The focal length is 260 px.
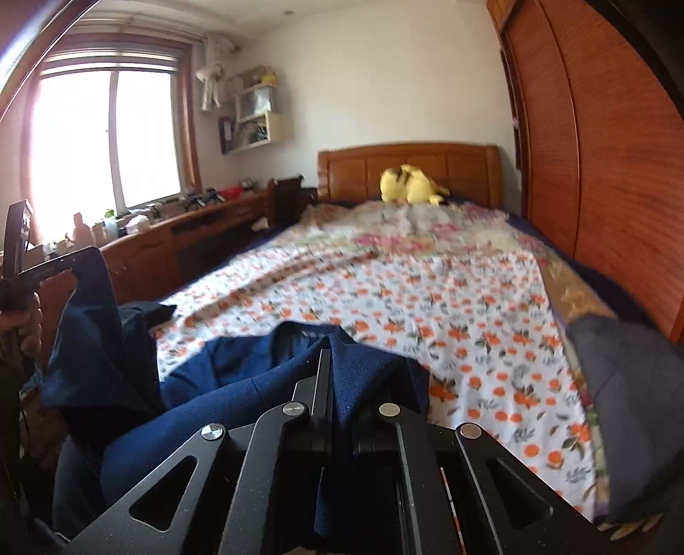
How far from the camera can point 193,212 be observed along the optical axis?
1.449 metres

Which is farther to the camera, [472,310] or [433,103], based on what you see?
[433,103]

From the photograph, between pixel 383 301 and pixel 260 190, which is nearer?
pixel 383 301

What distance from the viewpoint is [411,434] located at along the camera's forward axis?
62 millimetres

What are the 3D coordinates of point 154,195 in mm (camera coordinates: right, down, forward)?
(-1344, -686, 1538)

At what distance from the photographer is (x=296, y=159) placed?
2082 millimetres

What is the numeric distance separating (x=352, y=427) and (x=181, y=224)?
1600 mm

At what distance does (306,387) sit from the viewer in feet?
0.288

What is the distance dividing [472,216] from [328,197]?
3.612ft

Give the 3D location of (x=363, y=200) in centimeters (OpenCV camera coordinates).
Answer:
(19.0, -64.4, 187.9)

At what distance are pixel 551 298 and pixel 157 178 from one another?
90.59 inches

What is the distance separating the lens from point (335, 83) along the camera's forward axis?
5.543 ft

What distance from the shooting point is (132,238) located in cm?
99.8

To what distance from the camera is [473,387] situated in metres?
0.356

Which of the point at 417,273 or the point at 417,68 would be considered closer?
the point at 417,273

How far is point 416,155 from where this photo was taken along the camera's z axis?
1682 mm

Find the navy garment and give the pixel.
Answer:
(265, 397)
